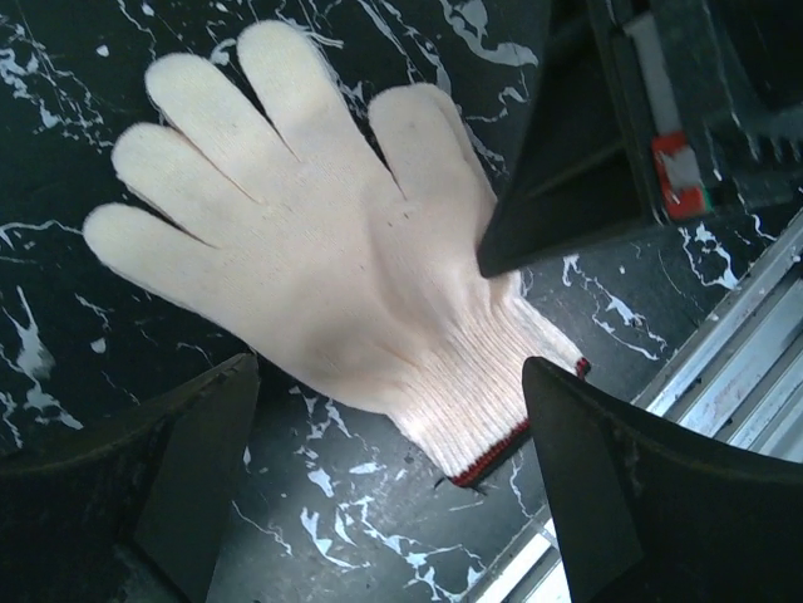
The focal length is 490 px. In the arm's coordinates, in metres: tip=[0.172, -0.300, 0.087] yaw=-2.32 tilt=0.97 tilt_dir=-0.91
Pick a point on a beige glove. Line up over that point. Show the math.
Beige glove: pixel (321, 254)
Going straight down, the gripper lands at: (361, 362)
Gap right in the image ≈ -0.016 m
Gap up in the image ≈ 0.045 m
Image right, in the arm's axes = (cos(yaw), sin(yaw)) = (cos(-2.32), sin(-2.32)) = (-0.681, -0.732)
Image up, in the arm's axes = (-sin(yaw), cos(yaw)) = (0.732, -0.681)
Move = gap right · image right + gap up · image up = -0.016 · (-0.681, -0.732) + 0.045 · (0.732, -0.681) = (0.044, -0.019) m
Target = tip + move = (0.172, -0.300) + (0.044, -0.019) = (0.216, -0.319) m
Distance to move = √(0.044² + (-0.019)²) = 0.048 m
Lined up before the move (within 0.02 m)? 0.048 ≥ 0.02, so no
